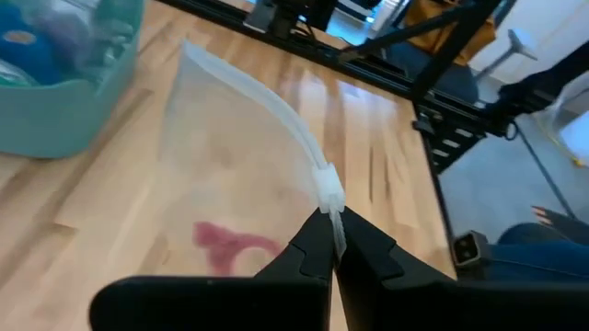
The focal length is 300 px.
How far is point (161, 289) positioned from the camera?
0.04 metres

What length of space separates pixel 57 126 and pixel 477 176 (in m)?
2.23

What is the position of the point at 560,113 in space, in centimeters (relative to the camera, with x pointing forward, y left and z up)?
(305.4, -272.6, 57.5)

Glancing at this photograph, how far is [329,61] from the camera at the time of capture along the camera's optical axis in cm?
70.7

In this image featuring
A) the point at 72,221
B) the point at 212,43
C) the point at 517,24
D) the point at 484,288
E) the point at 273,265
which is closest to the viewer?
the point at 484,288

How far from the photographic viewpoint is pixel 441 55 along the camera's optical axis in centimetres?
66.8

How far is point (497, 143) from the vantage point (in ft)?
7.91

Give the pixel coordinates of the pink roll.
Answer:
[231, 247]

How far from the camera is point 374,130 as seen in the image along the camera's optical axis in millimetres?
617

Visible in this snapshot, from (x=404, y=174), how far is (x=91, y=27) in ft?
1.71

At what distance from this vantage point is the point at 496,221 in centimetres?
174.1

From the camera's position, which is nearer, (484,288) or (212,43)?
(484,288)

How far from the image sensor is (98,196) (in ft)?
1.10

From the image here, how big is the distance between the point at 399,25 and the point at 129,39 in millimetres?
1578

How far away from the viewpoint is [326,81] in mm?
675

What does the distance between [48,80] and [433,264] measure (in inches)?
23.64

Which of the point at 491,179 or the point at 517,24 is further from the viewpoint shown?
the point at 517,24

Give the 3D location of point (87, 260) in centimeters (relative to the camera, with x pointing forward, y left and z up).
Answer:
(29.3, 20.8, -9.1)
